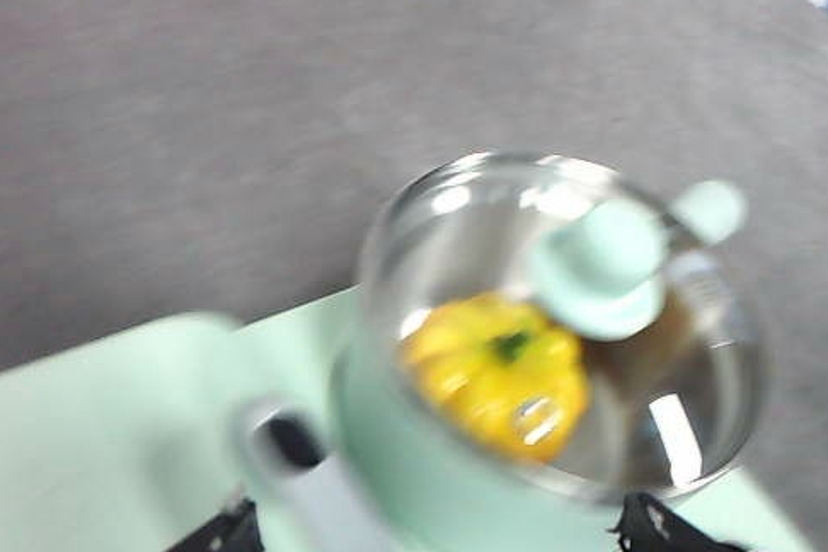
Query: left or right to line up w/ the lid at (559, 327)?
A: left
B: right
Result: B
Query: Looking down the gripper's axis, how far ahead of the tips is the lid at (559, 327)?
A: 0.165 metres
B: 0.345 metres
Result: A
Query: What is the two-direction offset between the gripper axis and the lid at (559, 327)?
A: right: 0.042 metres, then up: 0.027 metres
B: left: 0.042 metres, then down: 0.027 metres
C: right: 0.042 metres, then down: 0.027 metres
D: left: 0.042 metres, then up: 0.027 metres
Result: C
